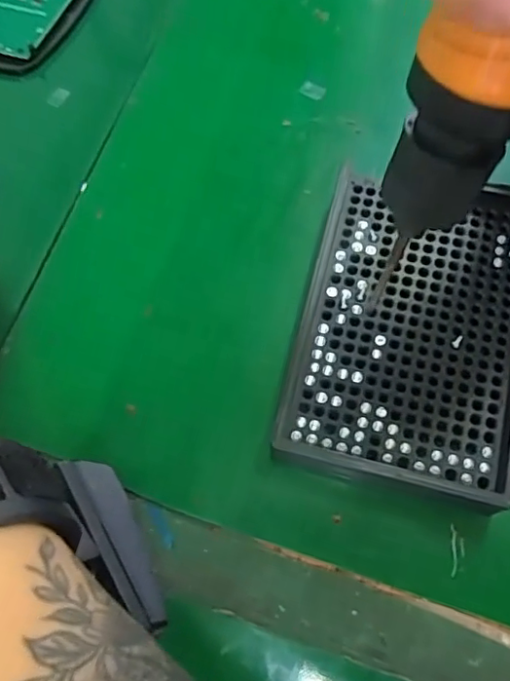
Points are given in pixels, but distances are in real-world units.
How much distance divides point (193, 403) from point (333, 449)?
0.065 metres

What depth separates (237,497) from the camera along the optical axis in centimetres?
23.0

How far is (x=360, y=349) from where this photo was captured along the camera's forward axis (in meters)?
0.235

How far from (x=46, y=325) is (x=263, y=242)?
0.355 ft

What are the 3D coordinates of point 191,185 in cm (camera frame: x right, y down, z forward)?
(-3.2, -7.7, 28.7)

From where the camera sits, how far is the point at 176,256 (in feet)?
0.889

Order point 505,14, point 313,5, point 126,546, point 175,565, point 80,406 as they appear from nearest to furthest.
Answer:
point 505,14 < point 126,546 < point 175,565 < point 80,406 < point 313,5

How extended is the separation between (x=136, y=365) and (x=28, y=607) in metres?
0.136

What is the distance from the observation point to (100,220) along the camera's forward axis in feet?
0.915

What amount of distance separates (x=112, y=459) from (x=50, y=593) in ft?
0.348

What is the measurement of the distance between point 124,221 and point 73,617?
198mm

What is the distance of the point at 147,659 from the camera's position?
0.124 metres

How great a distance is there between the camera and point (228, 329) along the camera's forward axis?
257 mm

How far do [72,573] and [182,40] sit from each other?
0.296 meters

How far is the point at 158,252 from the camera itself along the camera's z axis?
272mm

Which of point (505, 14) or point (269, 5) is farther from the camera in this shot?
point (269, 5)

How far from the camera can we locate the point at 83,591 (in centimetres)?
13.3

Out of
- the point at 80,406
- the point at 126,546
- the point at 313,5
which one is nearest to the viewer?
the point at 126,546

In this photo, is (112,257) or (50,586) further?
(112,257)

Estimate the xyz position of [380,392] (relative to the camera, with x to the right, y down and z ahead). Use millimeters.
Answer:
(50, 21, 228)

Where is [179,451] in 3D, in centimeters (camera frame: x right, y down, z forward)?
(-3.2, 4.7, 23.7)

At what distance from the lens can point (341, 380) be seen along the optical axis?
23.0cm
